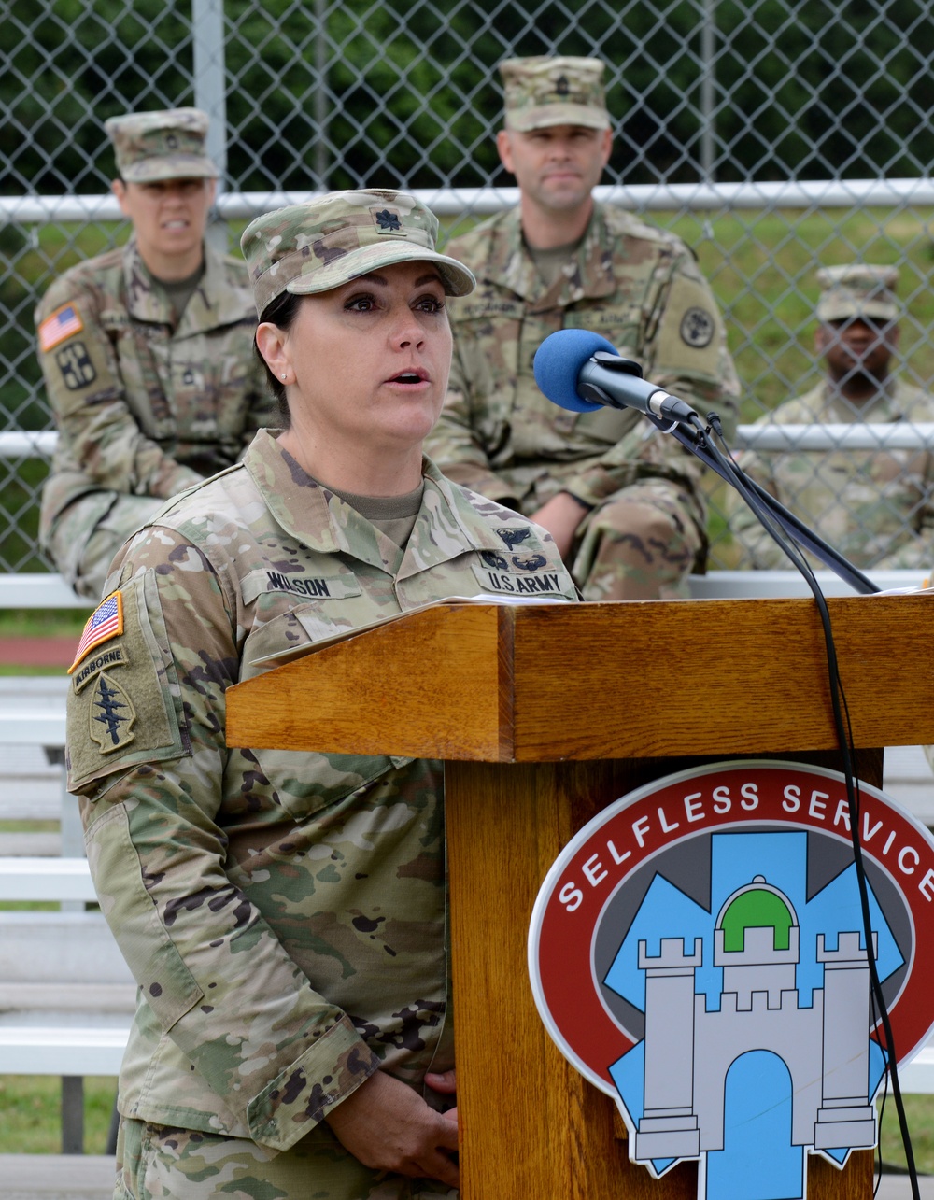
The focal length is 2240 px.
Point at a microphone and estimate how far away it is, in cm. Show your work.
Pixel: (601, 378)
Endpoints: (535, 352), (699, 419)
Size in the image = √((699 − 535)² + (419 − 352)²) = 177 px
True size ≈ 17.0 cm
Depth = focal length × true size ÷ size in the image = 2240 × 17.0 ÷ 177 = 215.1 cm
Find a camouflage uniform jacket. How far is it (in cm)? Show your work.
Pixel: (270, 834)
Endpoints: (247, 1136), (270, 436)
Size in the image = √((270 − 247)² + (1136 − 436)²) = 700 px
True size ≈ 69.9 cm
Depth = focal length × true size ÷ size in the image = 2240 × 69.9 ÷ 700 = 223.7 cm
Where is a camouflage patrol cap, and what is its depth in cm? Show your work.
Pixel: (344, 243)
Endpoints: (243, 249), (437, 235)
Size in the image = √((437 − 243)² + (249 − 235)²) = 195 px
True size ≈ 20.3 cm
Depth = focal length × true size ÷ size in the image = 2240 × 20.3 ÷ 195 = 233.2 cm
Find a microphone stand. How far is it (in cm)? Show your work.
Pixel: (773, 506)
Endpoints: (646, 413), (879, 590)
Size in the image = √((879 − 646)² + (590 − 413)²) = 293 px
True size ≈ 27.1 cm
Depth = focal length × true size ÷ size in the image = 2240 × 27.1 ÷ 293 = 207.2 cm
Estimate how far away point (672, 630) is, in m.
1.840
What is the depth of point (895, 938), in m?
1.961
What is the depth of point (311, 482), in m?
2.352
